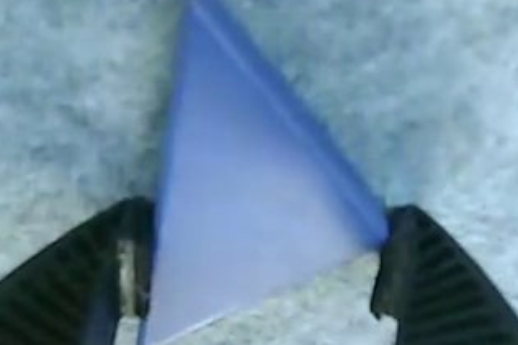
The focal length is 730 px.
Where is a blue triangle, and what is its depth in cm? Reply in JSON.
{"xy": [250, 164], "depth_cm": 10.3}
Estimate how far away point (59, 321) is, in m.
0.094
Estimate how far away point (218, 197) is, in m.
0.106
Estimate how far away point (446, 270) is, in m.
0.101
